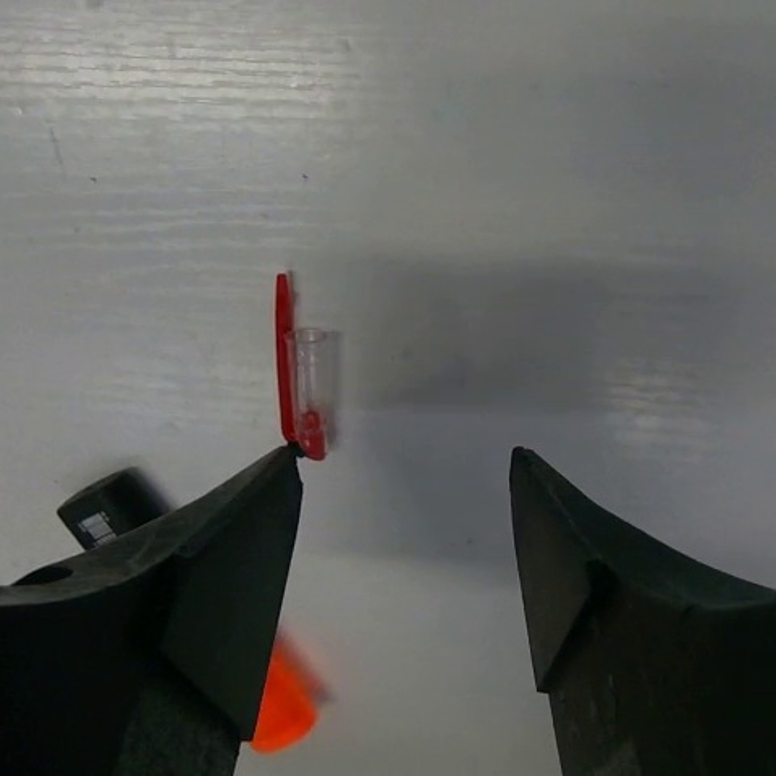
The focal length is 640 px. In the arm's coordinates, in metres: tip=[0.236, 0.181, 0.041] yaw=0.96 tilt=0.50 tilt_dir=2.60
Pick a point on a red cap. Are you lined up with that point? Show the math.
Red cap: pixel (285, 359)
Where the gripper would land: (411, 417)
Offset right in the image: about -0.034 m
Offset up in the image: about 0.017 m
Image right, in the arm's axes = (cos(yaw), sin(yaw)) = (cos(0.96), sin(0.96)) = (0.574, 0.819)
Image up, in the arm's axes = (-sin(yaw), cos(yaw)) = (-0.819, 0.574)
Move = offset right * image right + offset up * image up = -0.034 * (0.574, 0.819) + 0.017 * (-0.819, 0.574) = (-0.033, -0.018) m
New position = tip + move = (0.236, 0.181) + (-0.033, -0.018) = (0.203, 0.163) m
Length of the move = sqrt((-0.033)^2 + (-0.018)^2) = 0.038 m
Lined up (within 0.02 m)? 0.038 >= 0.02, so no
